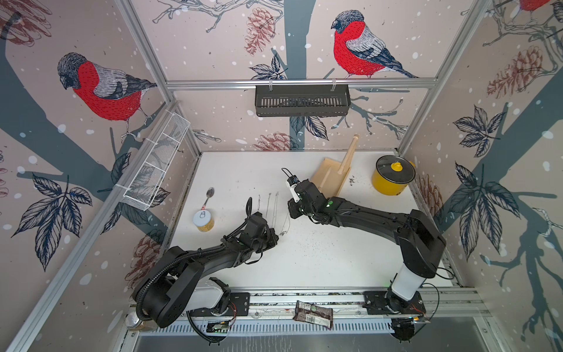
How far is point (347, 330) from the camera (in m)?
0.705
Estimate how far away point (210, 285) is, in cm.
61.4
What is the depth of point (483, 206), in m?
0.713
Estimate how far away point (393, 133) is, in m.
1.195
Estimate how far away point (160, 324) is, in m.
0.403
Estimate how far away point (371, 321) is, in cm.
71.9
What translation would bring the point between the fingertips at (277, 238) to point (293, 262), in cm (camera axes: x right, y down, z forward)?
6.8, 8.0, -5.2
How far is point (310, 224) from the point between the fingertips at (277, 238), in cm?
15.6
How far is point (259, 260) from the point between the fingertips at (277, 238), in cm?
15.7
